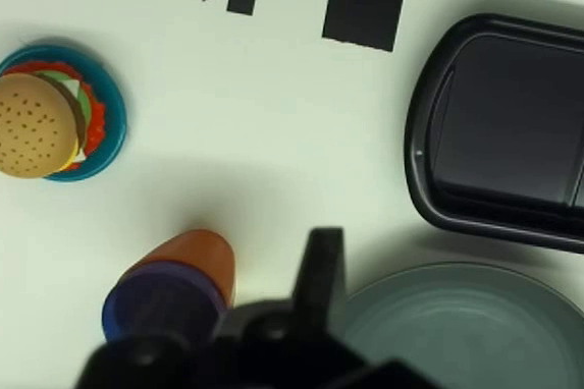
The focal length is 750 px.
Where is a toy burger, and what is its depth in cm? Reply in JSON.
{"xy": [48, 117], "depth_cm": 47.3}
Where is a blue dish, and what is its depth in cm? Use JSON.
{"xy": [61, 54], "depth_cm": 50.9}
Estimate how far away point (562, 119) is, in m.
0.525
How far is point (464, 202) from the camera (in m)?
0.537
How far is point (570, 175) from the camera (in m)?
0.538
